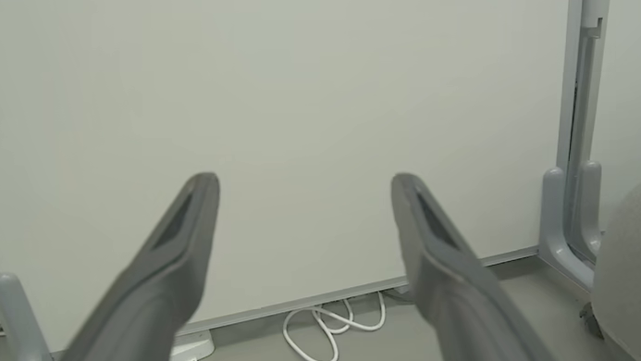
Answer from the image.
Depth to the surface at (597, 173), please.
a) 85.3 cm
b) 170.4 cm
a
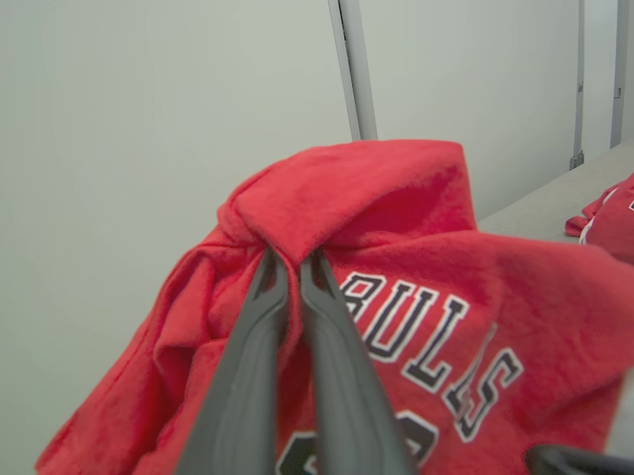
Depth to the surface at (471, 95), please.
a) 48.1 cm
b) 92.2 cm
b
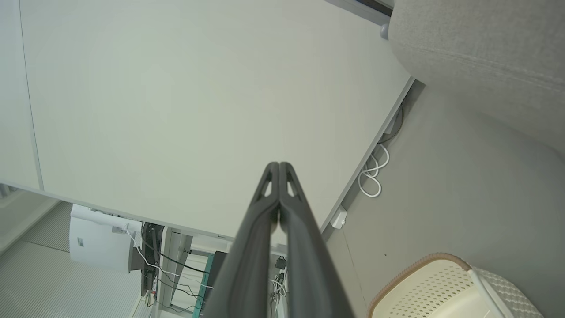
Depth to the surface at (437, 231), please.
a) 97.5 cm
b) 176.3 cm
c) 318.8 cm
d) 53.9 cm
d
